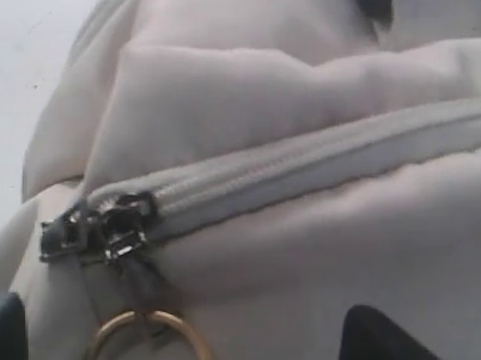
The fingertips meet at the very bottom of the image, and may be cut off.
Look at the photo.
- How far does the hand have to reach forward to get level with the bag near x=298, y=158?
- Roughly 24 millimeters
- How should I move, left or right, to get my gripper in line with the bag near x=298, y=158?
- Right
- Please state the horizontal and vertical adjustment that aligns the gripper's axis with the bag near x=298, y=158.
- Right: 26 millimeters / up: 32 millimeters
